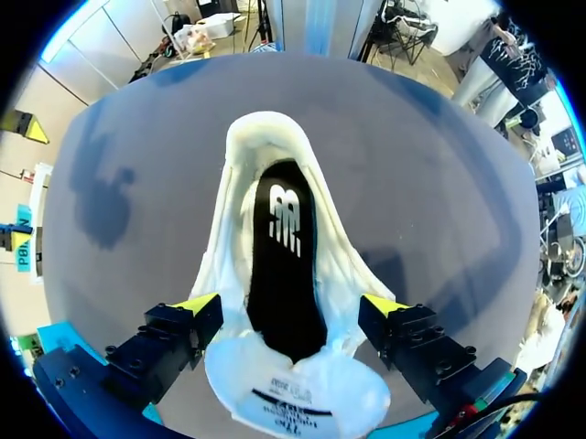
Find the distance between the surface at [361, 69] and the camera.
23 centimetres

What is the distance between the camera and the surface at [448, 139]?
22 centimetres

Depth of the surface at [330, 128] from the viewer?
22 centimetres

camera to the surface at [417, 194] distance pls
21 centimetres

